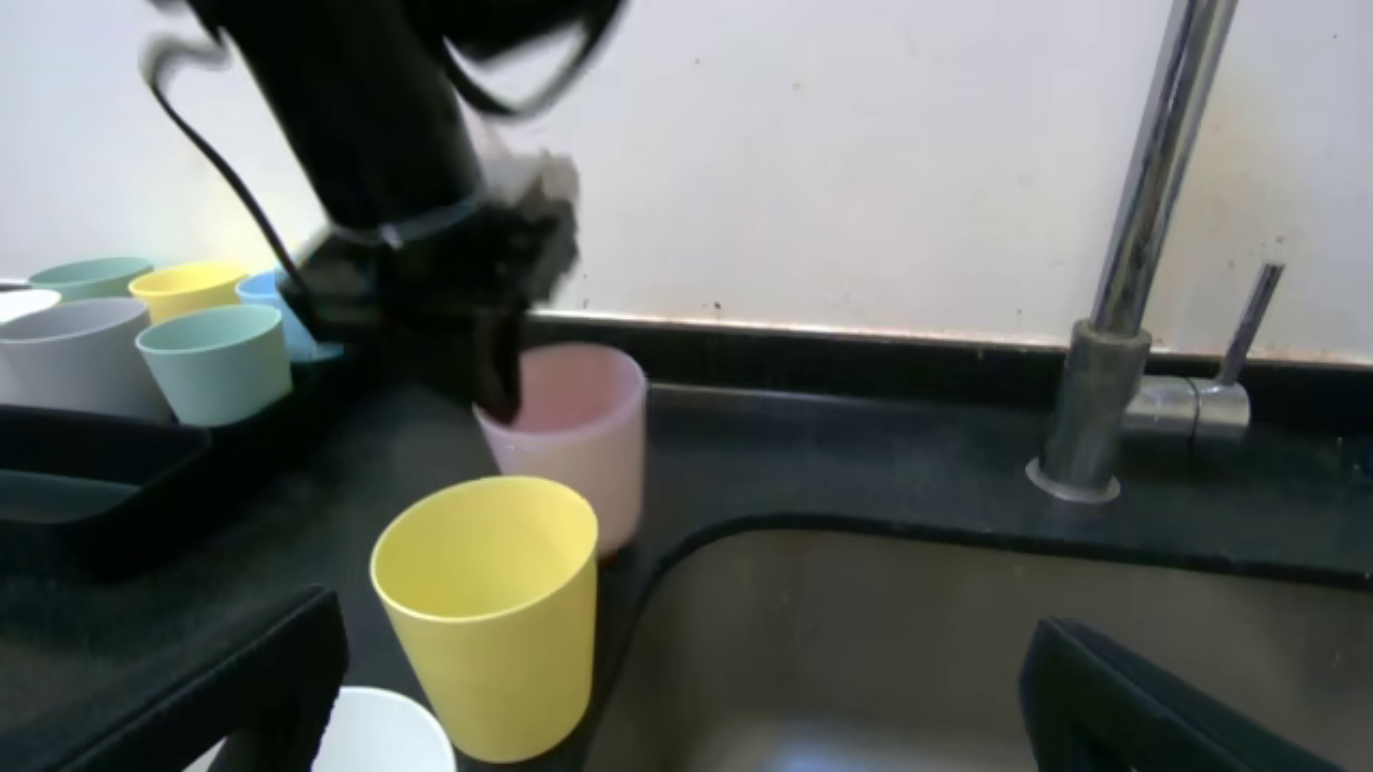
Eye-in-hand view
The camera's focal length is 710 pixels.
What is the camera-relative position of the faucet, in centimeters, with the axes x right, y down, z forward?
(22.0, 0.4, 35.9)
